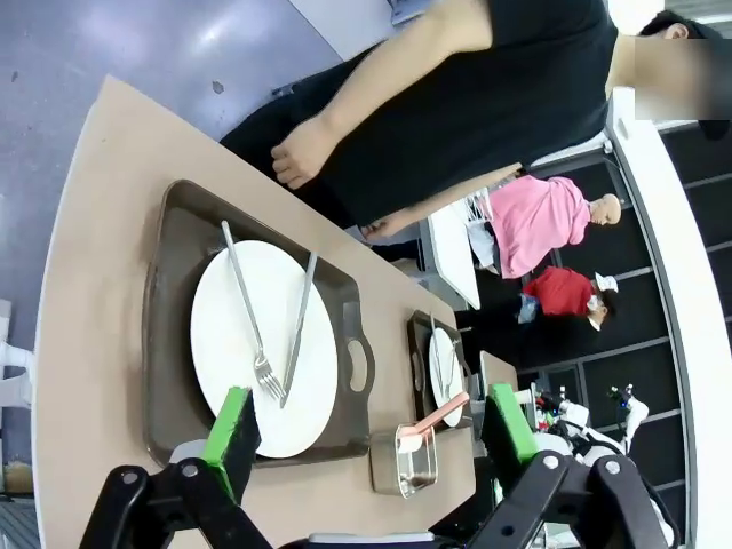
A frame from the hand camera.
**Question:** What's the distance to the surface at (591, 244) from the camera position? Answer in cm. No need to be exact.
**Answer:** About 350 cm

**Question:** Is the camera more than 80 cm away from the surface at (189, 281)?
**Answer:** Nope

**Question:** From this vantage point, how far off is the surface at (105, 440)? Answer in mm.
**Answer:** About 280 mm

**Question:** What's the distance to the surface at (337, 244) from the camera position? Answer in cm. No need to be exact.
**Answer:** About 73 cm

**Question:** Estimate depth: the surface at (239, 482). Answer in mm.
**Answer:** About 113 mm

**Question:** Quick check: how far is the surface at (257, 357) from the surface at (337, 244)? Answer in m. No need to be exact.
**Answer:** About 0.32 m

